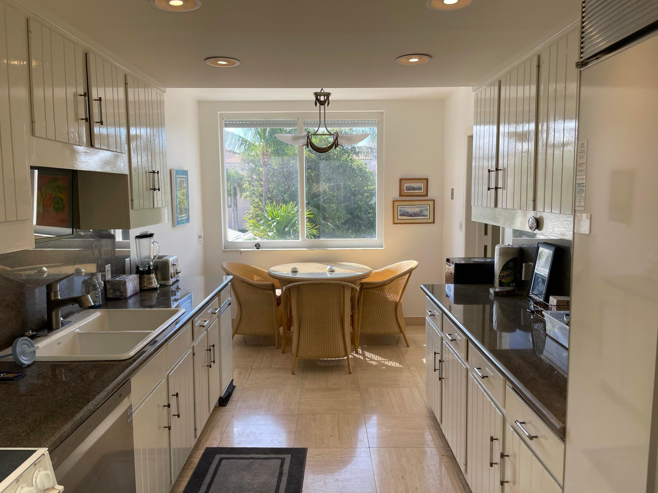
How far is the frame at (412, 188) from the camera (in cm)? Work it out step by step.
Endpoints: (399, 187), (428, 187)
Real size ≈ 31.8 cm
Size in pixels = 428 - 399 = 29 px
Focal length ≈ 490 px
Depth = focal length · real size / size in pixels = 490 · 31.8 / 29 = 537.3 cm
